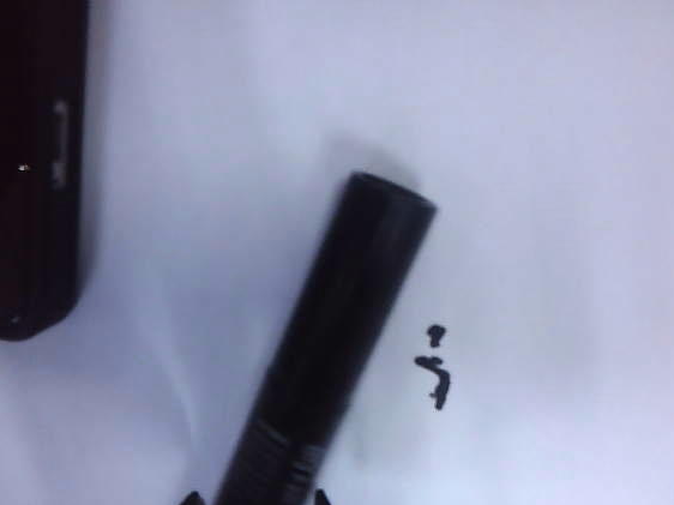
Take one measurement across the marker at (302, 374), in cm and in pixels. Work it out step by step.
Physical size ≈ 1.6 cm
Edge pixels: (271, 361), (351, 394)
Size in the image = √((351 - 271)² + (394 - 361)²) = 87 px
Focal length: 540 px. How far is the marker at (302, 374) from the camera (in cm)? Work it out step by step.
Depth = focal length · physical size / size in the image = 540 · 1.6 / 87 = 9.9 cm
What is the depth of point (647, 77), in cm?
8.2
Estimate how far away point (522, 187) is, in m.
0.090
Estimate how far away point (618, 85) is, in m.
0.083
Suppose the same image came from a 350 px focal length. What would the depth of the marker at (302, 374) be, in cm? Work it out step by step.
Depth = focal length · physical size / size in the image = 350 · 1.6 / 87 = 6.4 cm
